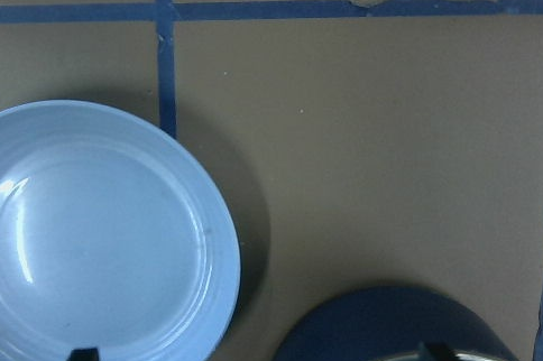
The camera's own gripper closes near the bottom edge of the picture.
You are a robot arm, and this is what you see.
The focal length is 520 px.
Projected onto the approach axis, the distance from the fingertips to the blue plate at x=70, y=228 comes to 17.1 centimetres.
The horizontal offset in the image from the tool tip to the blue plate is 10.7 centimetres to the left.
